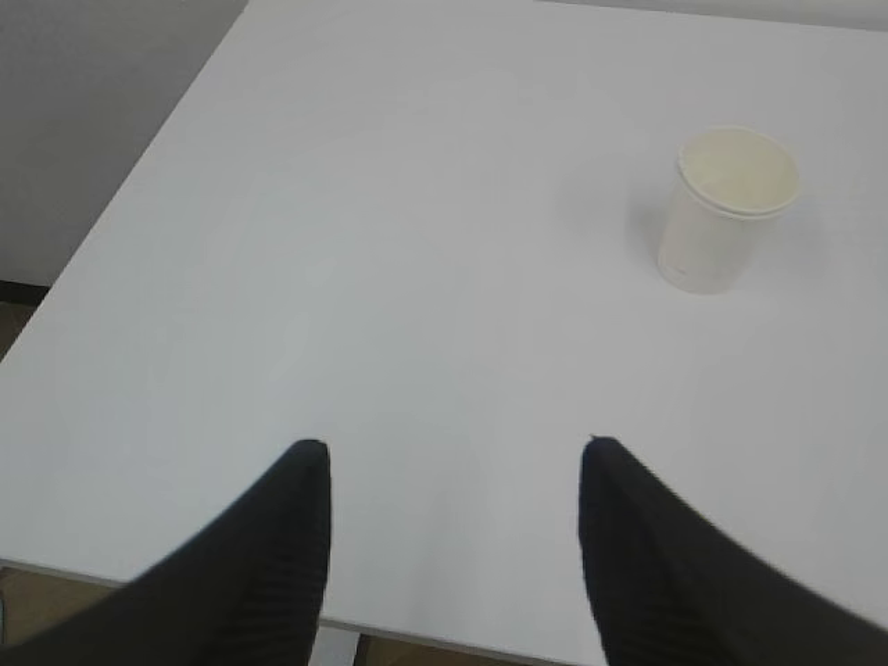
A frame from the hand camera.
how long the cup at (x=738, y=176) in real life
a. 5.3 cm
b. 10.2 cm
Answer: b
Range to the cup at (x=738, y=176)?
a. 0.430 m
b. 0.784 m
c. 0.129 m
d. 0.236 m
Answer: a
